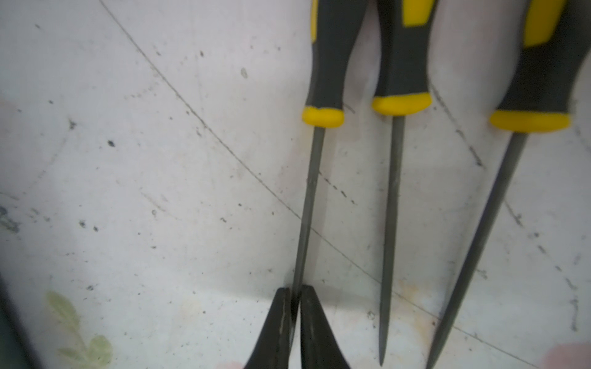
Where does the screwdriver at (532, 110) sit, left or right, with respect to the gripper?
Going by the photo, right.
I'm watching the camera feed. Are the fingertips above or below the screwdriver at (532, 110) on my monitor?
In the camera image, the fingertips are below the screwdriver at (532, 110).
